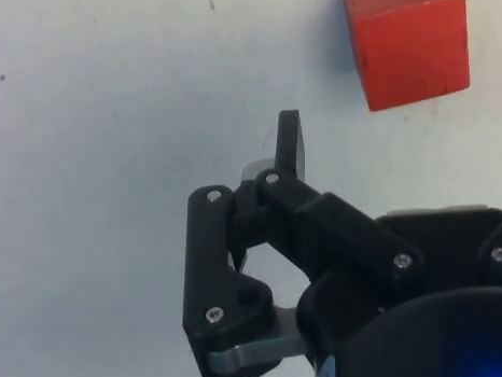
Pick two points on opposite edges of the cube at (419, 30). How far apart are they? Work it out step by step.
Real size ≈ 5.1 cm
Edge pixels: (352, 46), (467, 19)
Size in pixels = √((467 - 352)² + (46 - 19)²) = 118 px
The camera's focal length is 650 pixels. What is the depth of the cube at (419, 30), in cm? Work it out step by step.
Depth = focal length · real size / size in pixels = 650 · 5.1 / 118 = 28.1 cm
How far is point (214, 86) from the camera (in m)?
0.349
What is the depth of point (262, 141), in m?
0.373
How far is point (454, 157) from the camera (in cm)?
39.6
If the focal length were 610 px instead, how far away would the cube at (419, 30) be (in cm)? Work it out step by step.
Depth = focal length · real size / size in pixels = 610 · 5.1 / 118 = 26.4 cm
